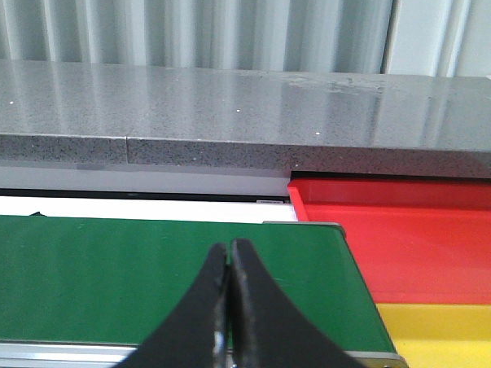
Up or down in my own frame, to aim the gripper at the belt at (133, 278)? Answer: Down.
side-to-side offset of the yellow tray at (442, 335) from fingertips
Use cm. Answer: Right: 17.7 centimeters.
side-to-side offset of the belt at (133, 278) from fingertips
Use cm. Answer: Left: 7.6 centimeters.
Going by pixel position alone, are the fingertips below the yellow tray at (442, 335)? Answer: No.
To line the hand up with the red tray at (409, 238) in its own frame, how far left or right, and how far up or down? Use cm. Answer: Right: 21.5 centimeters, then down: 18.6 centimeters.
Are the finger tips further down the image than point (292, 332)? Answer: No.
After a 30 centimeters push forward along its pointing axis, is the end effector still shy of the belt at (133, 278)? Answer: No.
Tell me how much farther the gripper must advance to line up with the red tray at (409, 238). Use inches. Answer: Approximately 13.0 inches.
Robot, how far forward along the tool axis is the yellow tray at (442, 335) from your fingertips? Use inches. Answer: Approximately 6.8 inches.
